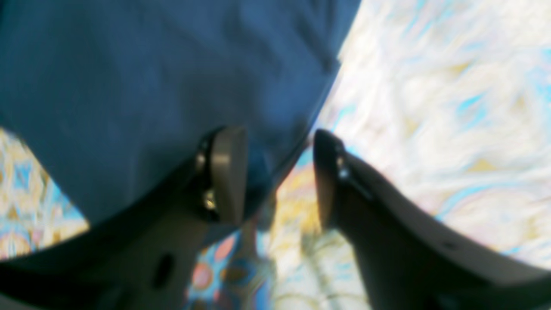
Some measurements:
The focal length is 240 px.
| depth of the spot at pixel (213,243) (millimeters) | 159 |
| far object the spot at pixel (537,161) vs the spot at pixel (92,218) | spot at pixel (92,218) |
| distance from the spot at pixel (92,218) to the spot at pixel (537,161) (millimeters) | 282 |
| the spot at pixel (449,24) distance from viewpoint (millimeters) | 167 |
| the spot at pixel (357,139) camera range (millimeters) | 159 |
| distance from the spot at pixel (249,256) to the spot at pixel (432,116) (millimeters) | 150 |
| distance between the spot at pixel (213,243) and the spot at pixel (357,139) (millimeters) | 119 |
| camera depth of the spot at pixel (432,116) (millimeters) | 153 |
